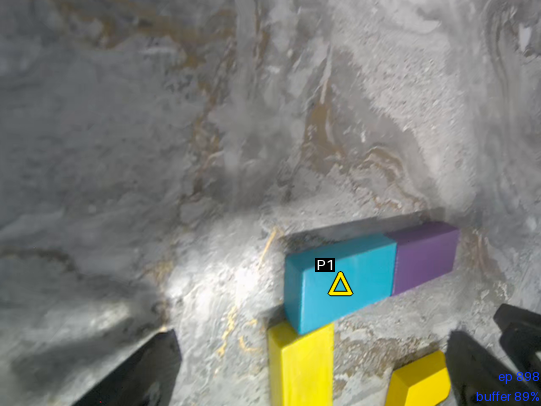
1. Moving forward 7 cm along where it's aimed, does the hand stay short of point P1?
no
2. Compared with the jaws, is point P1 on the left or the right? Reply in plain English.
right
